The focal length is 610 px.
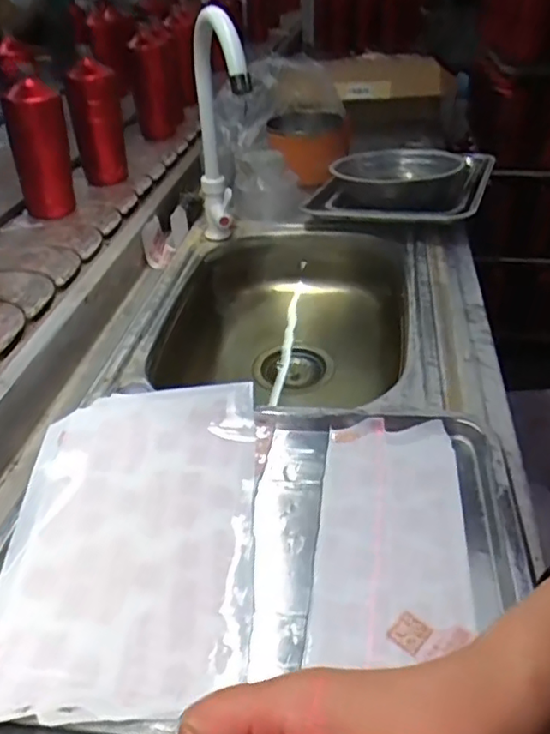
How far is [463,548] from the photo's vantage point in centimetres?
44.9

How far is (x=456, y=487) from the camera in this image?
1.629 feet

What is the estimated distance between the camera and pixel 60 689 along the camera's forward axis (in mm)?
375

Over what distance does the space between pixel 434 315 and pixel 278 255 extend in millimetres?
317

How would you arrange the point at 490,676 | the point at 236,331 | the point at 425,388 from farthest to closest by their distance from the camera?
the point at 236,331
the point at 425,388
the point at 490,676

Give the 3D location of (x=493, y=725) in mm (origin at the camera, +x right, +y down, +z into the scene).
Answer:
(77, 126, 216)

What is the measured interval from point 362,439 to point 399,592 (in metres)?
0.15

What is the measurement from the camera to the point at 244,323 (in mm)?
867

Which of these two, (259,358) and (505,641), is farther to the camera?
(259,358)

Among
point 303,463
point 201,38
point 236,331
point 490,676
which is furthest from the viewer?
point 236,331

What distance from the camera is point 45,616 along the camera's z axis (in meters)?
0.43

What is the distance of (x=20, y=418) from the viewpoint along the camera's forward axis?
0.63 metres

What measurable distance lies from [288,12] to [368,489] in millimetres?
2211

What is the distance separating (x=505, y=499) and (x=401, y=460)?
93 millimetres

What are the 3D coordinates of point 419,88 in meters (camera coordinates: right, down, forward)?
(0.349, -0.673, 1.459)

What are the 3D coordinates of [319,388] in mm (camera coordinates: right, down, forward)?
(56, 26, 753)

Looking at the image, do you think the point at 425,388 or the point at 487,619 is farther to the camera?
the point at 425,388

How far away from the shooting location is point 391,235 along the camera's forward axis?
884 millimetres

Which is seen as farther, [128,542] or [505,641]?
[128,542]

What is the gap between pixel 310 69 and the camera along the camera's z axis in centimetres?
111.1

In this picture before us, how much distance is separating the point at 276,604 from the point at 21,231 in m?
0.72

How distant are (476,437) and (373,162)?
2.074ft

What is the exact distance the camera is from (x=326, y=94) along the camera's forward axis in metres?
1.12
